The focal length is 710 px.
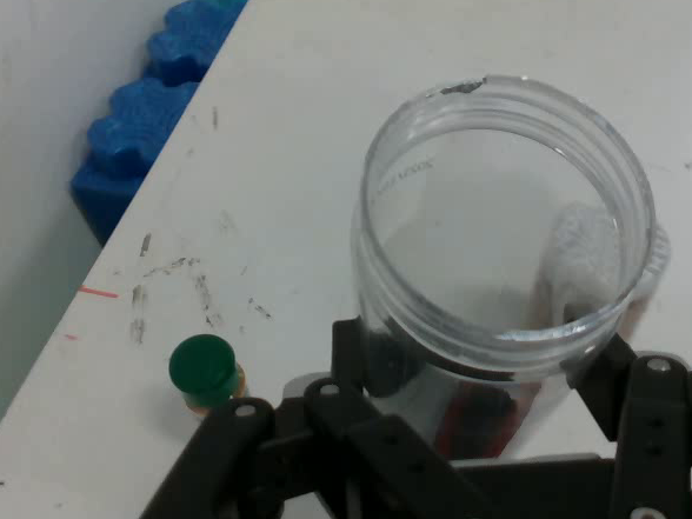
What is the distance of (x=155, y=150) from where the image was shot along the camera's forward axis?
2.368 feet

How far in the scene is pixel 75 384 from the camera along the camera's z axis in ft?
1.655

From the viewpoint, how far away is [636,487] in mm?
103

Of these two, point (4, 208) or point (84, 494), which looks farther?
point (4, 208)

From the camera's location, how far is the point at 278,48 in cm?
71.9

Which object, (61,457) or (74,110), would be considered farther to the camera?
(74,110)

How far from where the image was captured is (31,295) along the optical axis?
0.735 m

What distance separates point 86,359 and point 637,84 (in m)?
0.522

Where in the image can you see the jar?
(504, 231)

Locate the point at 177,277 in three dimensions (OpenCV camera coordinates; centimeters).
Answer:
(-13.1, 1.4, 55.5)

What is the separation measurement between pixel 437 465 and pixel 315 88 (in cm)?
60.4

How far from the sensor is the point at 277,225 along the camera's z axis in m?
0.579

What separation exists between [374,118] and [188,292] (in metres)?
0.236

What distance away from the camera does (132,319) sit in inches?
21.02

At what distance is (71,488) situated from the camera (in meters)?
0.458

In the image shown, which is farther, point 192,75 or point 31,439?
point 192,75

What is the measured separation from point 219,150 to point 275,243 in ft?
0.404

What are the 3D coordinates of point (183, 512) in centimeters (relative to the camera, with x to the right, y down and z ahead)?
(-2.5, 3.8, 10.8)
